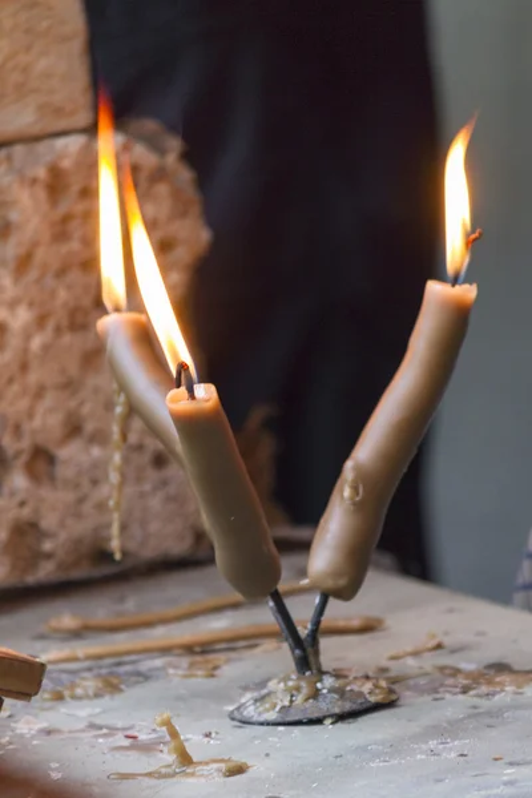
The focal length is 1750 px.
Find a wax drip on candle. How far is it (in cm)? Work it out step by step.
Location: (117, 468)
Edge pixels: (116, 560), (117, 385)
Span in the image = sqrt((117 - 116)^2 + (560 - 385)^2) = 175 px
Real span: about 7.5 cm
Depth = focal length * real span / span in the image = 1750 * 7.5 / 175 = 75.0 cm
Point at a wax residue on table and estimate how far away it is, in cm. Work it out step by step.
Location: (185, 761)
Edge pixels: (109, 774), (248, 769)
Span in the image = sqrt((248 - 109)^2 + (774 - 769)^2) = 139 px
Real span: about 5.1 cm
Depth = focal length * real span / span in the image = 1750 * 5.1 / 139 = 64.2 cm
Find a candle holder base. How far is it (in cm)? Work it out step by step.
Location: (313, 700)
Edge pixels: (229, 713), (394, 690)
Span in the image = sqrt((394 - 229)^2 + (713 - 690)^2) = 167 px
Real span: about 6.6 cm
Depth = focal length * real span / span in the image = 1750 * 6.6 / 167 = 69.2 cm
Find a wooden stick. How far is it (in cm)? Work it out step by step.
Location: (202, 640)
Edge pixels: (43, 659), (383, 621)
Span in the image = sqrt((383 - 43)^2 + (659 - 621)^2) = 342 px
Real span: about 16.1 cm
Depth = focal length * real span / span in the image = 1750 * 16.1 / 342 = 82.4 cm
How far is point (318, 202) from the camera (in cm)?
108.3
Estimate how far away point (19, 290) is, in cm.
97.1
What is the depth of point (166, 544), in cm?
103.7
